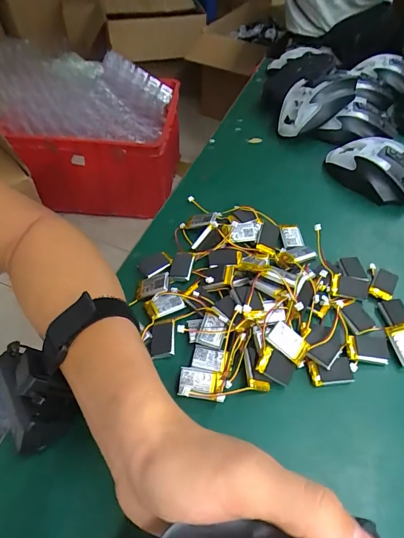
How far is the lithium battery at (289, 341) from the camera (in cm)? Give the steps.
Edges: (271, 329), (304, 357)
Physical span ≈ 3.3 cm
Span in pixels = √((304 − 271)² + (357 − 329)²) = 43 px
Focal length ≈ 360 px
Depth = focal length × physical span / span in pixels = 360 × 3.3 / 43 = 27.6 cm
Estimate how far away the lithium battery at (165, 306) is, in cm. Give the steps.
Edges: (146, 311), (181, 297)
Physical span ≈ 3.3 cm
Span in pixels = √((181 − 146)² + (311 − 297)²) = 38 px
Depth = focal length × physical span / span in pixels = 360 × 3.3 / 38 = 31.3 cm
